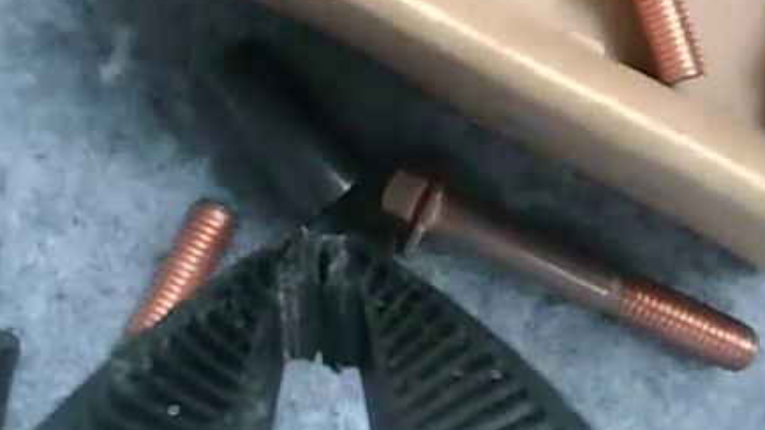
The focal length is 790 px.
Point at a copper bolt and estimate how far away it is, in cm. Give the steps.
Location: (589, 282)
Edge pixels: (382, 201), (756, 339)
Size in the image = √((756 - 382)² + (339 - 201)²) = 399 px
Physical size ≈ 7.3 cm
Depth = focal length · physical size / size in the image = 790 · 7.3 / 399 = 14.5 cm
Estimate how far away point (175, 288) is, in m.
0.145
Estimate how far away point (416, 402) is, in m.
0.091
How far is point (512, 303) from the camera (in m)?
0.152
